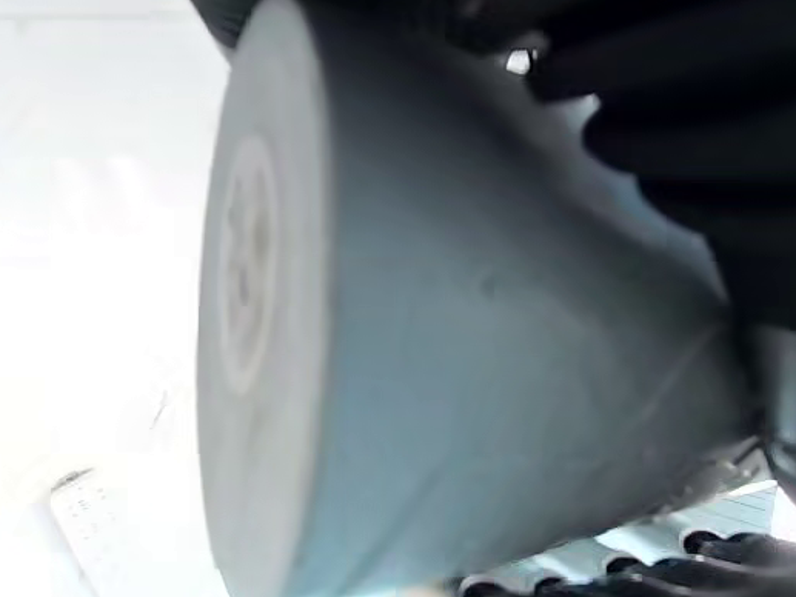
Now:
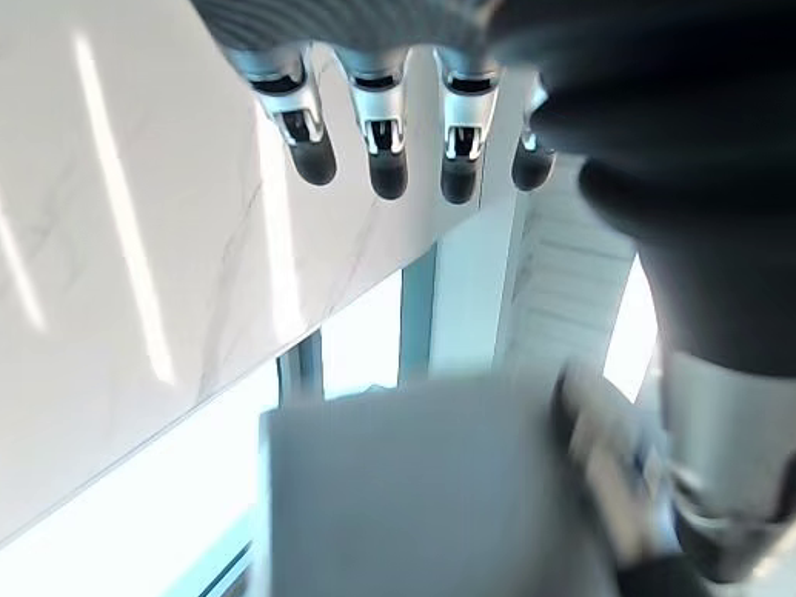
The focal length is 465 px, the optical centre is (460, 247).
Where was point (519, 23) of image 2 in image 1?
on the gripper
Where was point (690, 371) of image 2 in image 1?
on the gripper
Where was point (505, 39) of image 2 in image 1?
on the gripper
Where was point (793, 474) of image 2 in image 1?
on the gripper
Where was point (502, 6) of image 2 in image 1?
on the gripper
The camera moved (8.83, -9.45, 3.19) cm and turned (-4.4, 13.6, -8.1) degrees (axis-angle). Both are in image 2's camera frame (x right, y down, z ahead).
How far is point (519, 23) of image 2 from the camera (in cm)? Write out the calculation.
In image 1: it moves with the camera, so can't triangulate
Estimated depth ≈ 6.2 cm
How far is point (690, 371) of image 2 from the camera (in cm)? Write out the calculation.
In image 1: it moves with the camera, so can't triangulate
Estimated depth ≈ 8.6 cm
